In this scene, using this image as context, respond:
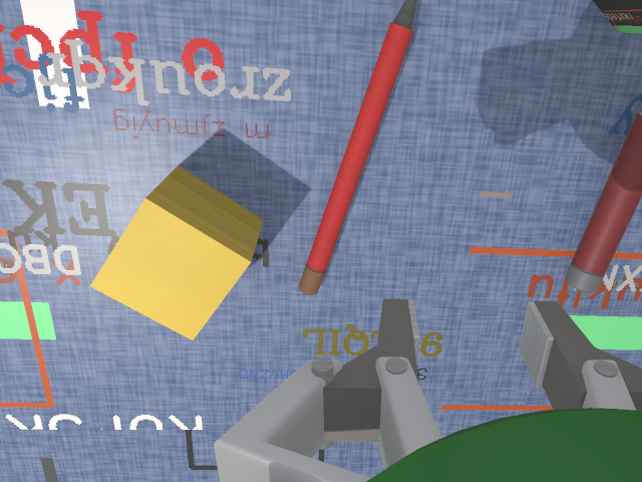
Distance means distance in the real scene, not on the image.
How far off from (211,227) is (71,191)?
7.2 centimetres

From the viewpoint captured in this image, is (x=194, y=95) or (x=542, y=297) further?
(x=542, y=297)

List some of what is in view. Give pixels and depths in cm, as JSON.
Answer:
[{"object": "marker", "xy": [625, 186], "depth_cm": 19.7}, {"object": "block", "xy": [181, 253], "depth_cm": 17.9}, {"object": "pen", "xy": [359, 146], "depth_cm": 19.6}]

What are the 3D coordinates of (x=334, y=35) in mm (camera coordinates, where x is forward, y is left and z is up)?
(188, -5, 78)

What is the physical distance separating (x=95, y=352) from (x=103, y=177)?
90 millimetres

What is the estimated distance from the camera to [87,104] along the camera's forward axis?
0.20 m

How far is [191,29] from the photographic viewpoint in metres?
0.19

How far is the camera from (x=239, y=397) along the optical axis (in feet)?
0.85

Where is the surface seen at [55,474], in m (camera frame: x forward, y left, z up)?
(0.280, 0.143, -0.127)

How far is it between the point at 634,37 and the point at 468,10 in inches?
2.70

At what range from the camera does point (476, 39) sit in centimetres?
18.7

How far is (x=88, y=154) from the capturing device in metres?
0.21

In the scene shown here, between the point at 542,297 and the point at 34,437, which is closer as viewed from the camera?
the point at 542,297

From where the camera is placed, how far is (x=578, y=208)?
0.22m

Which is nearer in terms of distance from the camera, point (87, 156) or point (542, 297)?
point (87, 156)

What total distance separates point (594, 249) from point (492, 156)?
63 mm

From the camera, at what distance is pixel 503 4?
182mm

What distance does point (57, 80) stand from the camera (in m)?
0.20
